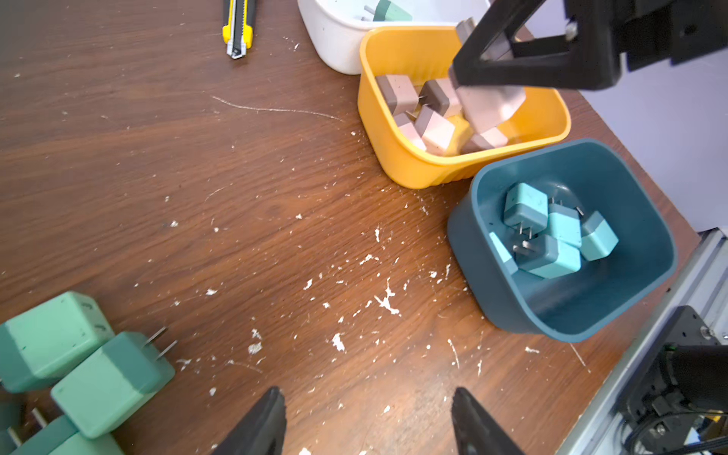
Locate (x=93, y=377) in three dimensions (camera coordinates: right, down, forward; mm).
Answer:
(-168, 75, 158)

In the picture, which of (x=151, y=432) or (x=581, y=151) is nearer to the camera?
(x=151, y=432)

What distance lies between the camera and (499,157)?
0.276 metres

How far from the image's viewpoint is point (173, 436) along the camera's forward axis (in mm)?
179

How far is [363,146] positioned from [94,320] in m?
0.272

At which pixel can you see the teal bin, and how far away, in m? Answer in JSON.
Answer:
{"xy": [484, 283], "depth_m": 0.245}

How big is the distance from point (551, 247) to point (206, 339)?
327mm

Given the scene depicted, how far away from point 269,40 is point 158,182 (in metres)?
0.211

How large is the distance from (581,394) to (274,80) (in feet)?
1.535

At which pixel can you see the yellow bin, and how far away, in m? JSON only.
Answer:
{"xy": [398, 158], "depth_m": 0.253}

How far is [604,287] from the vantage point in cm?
28.9

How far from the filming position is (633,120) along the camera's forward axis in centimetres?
45.2

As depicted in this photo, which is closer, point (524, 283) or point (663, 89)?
point (524, 283)

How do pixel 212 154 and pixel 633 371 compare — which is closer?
pixel 212 154

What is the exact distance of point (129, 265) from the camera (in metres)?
0.204

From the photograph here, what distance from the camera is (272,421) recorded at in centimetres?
8.1

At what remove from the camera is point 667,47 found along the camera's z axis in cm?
10.2

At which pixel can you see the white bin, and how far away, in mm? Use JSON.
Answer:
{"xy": [335, 38], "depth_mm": 280}

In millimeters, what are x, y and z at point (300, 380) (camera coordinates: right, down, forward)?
(-53, 102, 209)

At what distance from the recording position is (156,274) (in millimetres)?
207
